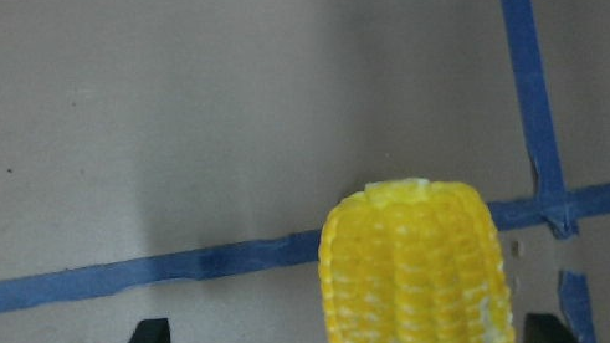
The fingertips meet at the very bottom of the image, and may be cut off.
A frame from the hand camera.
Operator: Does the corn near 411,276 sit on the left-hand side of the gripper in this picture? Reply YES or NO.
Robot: NO
